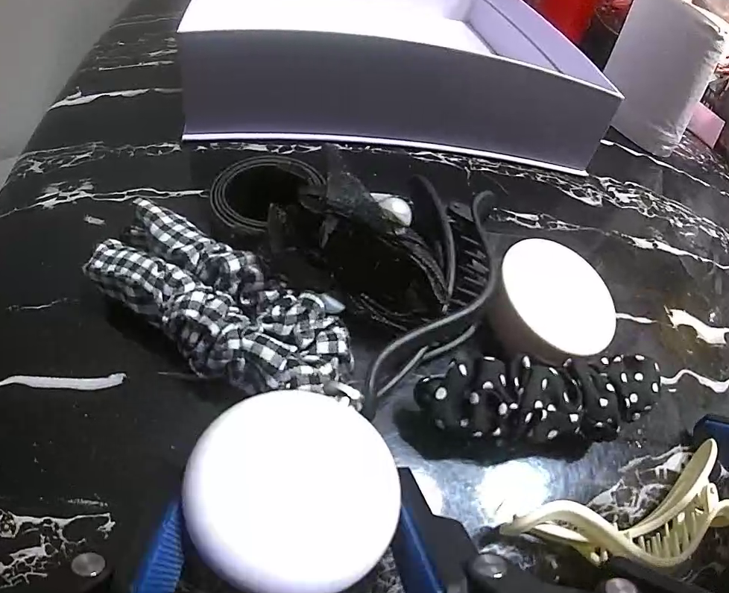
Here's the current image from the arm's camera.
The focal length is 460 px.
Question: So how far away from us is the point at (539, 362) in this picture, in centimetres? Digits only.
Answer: 13.2

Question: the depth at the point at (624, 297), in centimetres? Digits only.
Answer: 19.5

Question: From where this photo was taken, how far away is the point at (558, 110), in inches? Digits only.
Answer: 8.2

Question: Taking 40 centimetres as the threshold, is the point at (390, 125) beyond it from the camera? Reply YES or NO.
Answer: NO

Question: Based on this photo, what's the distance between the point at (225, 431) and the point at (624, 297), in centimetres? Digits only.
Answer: 18.8

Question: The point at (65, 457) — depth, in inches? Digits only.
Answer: 4.3

